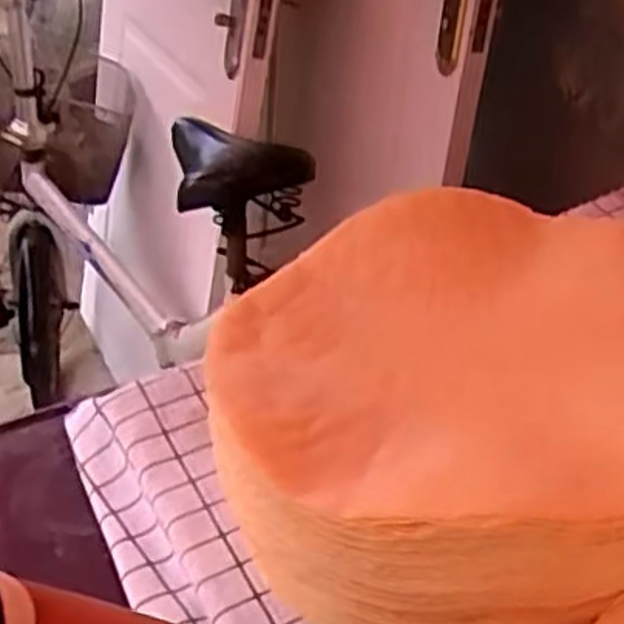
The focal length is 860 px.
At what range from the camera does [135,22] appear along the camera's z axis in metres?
1.841

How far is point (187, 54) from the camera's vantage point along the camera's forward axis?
1.598 meters

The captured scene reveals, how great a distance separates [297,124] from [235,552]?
1.061 metres

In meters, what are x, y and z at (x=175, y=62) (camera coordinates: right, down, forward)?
(-0.227, -0.432, 1.671)

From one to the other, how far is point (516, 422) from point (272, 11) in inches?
40.73

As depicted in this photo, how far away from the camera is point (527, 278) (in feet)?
2.148

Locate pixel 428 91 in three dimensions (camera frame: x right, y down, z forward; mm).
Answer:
(184, -328, 1350)

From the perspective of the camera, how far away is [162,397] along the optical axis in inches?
31.53

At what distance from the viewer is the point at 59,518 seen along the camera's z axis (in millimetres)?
758

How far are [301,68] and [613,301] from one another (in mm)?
979

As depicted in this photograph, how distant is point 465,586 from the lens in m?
0.471

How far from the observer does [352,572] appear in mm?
496

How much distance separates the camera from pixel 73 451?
799mm

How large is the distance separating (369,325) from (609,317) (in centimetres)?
17.7

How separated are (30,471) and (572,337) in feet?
1.639

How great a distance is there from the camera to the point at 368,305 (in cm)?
66.7

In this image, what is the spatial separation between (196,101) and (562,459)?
4.164ft

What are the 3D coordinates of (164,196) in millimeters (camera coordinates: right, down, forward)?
(-293, -229, 1934)
